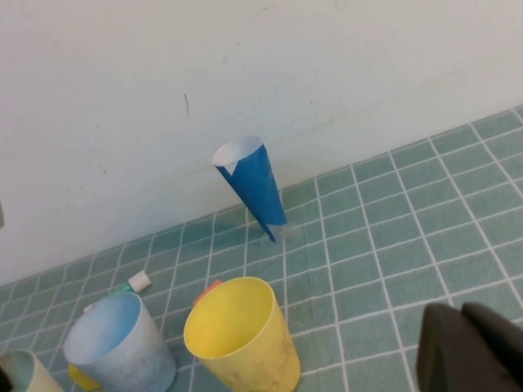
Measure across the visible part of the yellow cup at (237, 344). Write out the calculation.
Actual span ≈ 7.3 cm
Endpoints: (199, 359), (286, 326)
Apparent span = √((286 - 199)² + (359 - 326)²) = 93 px
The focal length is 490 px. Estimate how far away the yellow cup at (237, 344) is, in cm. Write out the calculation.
Distance = focal length × actual span / apparent span = 490 × 7.3 / 93 = 38.5 cm
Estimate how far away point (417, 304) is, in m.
0.415
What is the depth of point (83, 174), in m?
0.639
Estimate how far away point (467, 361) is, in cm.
8.6
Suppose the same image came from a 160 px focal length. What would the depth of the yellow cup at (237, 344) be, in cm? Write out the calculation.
Distance = focal length × actual span / apparent span = 160 × 7.3 / 93 = 12.6 cm
